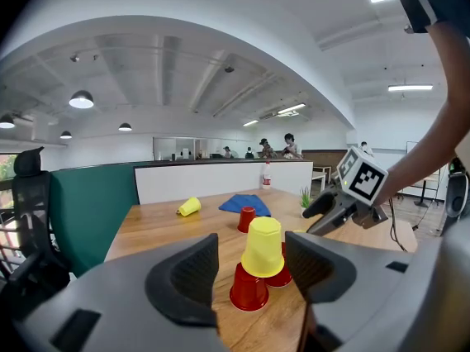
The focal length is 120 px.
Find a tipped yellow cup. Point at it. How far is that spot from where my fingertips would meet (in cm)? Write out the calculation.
Where the fingertips would meet: at (258, 231), depth: about 11.0 cm
Tipped yellow cup: at (188, 206), depth: about 49.2 cm
Ahead = object depth - fingertip depth = 49.2 - 11.0 = 38.2 cm
Right of the fingertips: about -26.9 cm
Down from the fingertips: about 8.6 cm
Straight-line distance = sqrt(ahead^2 + right^2 + down^2) = sqrt(38.2^2 + (-26.9)^2 + 8.6^2) = 47.5 cm
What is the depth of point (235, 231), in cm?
40.7
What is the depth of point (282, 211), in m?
0.58
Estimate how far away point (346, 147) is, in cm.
368.2
